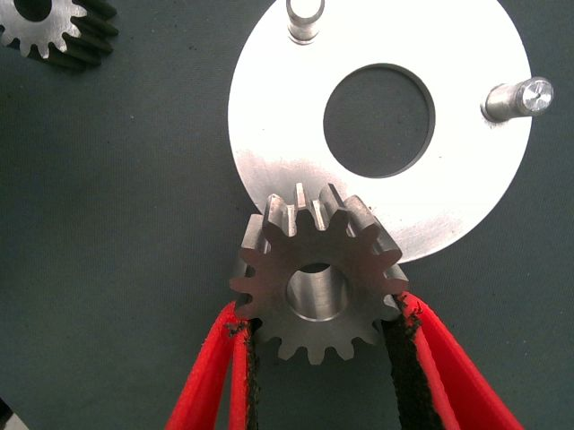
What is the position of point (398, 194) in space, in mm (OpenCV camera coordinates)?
(50, -12, 160)

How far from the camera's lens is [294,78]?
5.85 inches

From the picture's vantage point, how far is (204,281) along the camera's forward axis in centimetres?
17.5

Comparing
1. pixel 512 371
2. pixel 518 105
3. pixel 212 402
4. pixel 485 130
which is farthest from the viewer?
pixel 512 371

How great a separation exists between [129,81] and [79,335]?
135 millimetres

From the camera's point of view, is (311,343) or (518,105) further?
(518,105)

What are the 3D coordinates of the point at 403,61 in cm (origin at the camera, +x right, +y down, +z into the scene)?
(4.8, -6.8, 14.6)

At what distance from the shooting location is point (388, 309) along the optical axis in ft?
0.267

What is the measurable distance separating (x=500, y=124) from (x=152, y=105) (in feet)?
0.515

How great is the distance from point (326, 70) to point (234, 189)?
67mm

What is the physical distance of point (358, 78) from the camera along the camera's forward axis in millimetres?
153

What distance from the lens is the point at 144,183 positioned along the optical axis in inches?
6.53

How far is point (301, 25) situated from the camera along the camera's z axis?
13.0cm

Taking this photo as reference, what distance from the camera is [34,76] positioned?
158 mm

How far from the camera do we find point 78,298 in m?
0.180

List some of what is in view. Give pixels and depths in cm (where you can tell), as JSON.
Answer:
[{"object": "silver disc", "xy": [447, 193], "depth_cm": 15.9}, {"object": "planetary gear", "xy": [316, 269]}]

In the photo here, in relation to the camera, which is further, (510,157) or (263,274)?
(510,157)

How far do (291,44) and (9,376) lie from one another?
0.760 feet
